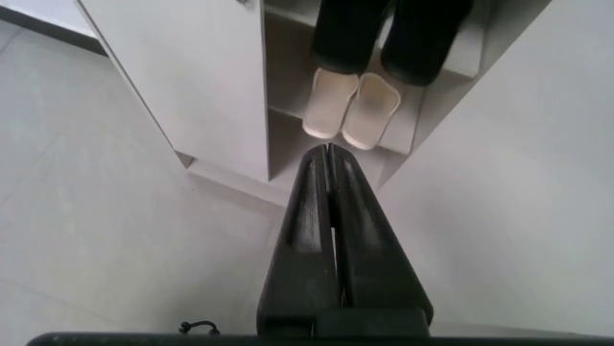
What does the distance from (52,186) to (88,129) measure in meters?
0.217

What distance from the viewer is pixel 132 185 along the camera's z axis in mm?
967

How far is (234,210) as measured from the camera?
92.7 centimetres

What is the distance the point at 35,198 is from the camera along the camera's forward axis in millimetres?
935

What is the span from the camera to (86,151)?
101.3 centimetres

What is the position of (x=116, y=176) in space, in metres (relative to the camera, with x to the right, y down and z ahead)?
(-0.591, 0.018, 0.978)

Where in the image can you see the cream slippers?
(369, 111)

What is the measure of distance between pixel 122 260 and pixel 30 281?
0.831 feet

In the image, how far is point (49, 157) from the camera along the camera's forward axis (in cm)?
100.4

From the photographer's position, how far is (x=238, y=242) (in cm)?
91.0

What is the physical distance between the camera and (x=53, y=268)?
0.872m

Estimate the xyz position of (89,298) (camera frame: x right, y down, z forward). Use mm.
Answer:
(-590, 351, 850)

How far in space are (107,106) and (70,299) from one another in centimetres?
61.6

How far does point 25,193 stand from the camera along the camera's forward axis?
0.941 metres

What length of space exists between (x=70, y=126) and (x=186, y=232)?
572 millimetres
